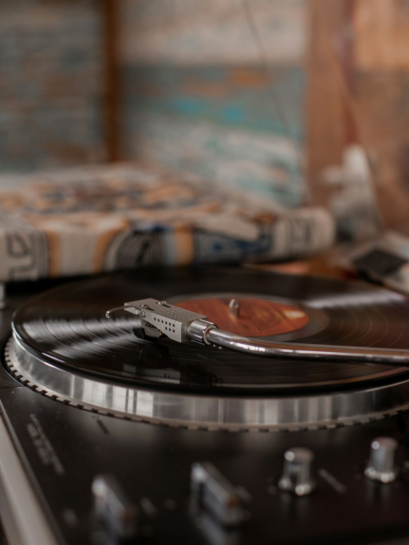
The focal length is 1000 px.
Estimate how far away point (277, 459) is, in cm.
47.3
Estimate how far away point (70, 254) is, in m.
0.830
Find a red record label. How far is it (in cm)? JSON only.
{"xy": [248, 315], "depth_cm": 66.3}
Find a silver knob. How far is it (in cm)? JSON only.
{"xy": [297, 472], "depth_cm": 44.1}
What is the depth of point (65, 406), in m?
0.526
